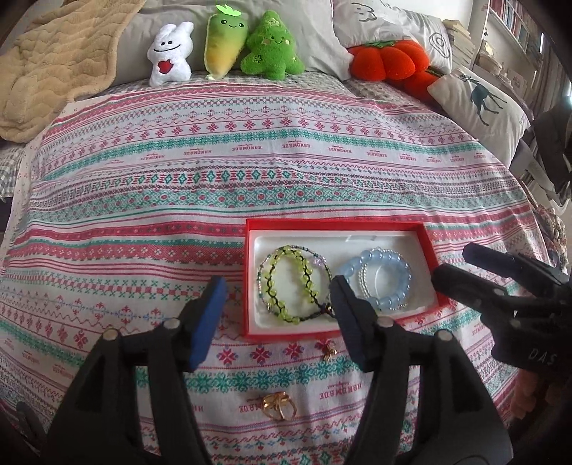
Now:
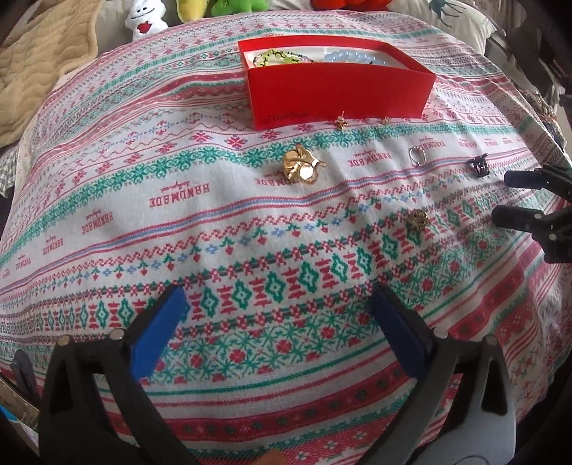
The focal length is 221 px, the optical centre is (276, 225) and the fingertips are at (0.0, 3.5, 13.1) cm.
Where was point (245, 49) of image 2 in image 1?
[254, 229]
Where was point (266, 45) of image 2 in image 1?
[279, 227]
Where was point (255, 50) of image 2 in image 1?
[265, 232]
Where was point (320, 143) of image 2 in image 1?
[301, 378]
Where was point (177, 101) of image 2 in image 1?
[172, 264]
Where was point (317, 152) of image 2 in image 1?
[296, 385]
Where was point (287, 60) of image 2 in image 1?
[298, 267]
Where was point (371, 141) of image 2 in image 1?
[350, 372]
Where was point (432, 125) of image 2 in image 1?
[423, 331]
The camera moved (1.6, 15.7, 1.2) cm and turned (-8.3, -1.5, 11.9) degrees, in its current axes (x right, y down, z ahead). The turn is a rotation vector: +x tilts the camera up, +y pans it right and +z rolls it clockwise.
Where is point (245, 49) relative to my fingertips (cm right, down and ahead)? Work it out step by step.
Same point in image 1: (254, 229)
Lens distortion: too large to triangulate
Estimated depth: about 16.8 cm
Right of the camera: about -3.1 cm
Down from the camera: about -17.7 cm
Offset = (right, down, depth) - fingertips = (-3.1, -17.7, 16.8) - (0.0, 3.5, 13.1) = (-3.1, -21.2, 3.7) cm
Between the fingers? no
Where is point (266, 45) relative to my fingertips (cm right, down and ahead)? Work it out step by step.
Same point in image 1: (279, 227)
Lens distortion: too large to triangulate
Estimated depth: about 16.9 cm
Right of the camera: about -1.0 cm
Down from the camera: about -18.3 cm
Offset = (right, down, depth) - fingertips = (-1.0, -18.3, 16.9) - (0.0, 3.5, 13.1) = (-1.0, -21.8, 3.8) cm
Between the fingers? no
